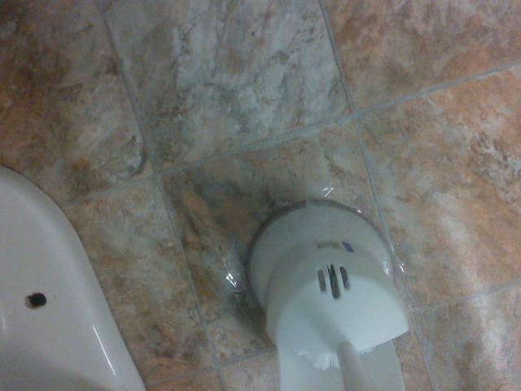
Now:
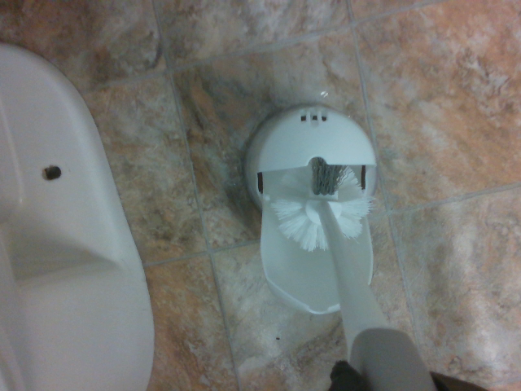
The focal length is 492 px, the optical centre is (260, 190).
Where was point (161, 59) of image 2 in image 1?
[147, 163]
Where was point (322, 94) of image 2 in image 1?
[327, 189]
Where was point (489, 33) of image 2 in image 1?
[504, 114]
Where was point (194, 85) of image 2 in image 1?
[186, 189]
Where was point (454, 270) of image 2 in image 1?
[482, 367]
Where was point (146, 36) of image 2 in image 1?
[127, 141]
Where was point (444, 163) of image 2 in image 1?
[466, 256]
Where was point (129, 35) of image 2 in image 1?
[109, 140]
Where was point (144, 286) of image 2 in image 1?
out of view
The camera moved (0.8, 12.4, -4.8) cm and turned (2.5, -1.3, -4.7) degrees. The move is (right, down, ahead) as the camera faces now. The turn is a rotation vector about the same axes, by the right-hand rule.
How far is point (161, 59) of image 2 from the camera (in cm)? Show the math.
Match in image 1: (147, 163)
Lens distortion: small
With the camera's turn undone = (147, 163) rotated by (-2.5, 1.3, 4.7) degrees = (161, 176)
Shift in y = 176 - 59 = 117 px
Pixels from centre = 176 - 190 = -14 px
Depth = (focal length * move down - pixels from centre * move ahead) / shift = (492 * 12.4 - (-14) * (-4.8)) / 117 = (6100.8 - 67.2) / 117 = 6033.6 / 117 = 51.6 cm
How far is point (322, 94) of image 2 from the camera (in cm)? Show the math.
Match in image 1: (327, 189)
Lens distortion: small
With the camera's turn undone = (327, 189) rotated by (-2.5, 1.3, 4.7) degrees = (337, 216)
Shift in y = 216 - 94 = 122 px
Pixels from centre = 216 - 190 = 26 px
Depth = (focal length * move down - pixels from centre * move ahead) / shift = (492 * 12.4 - 26 * (-4.8)) / 122 = (6100.8 - (-124.8)) / 122 = 6225.6 / 122 = 51.0 cm
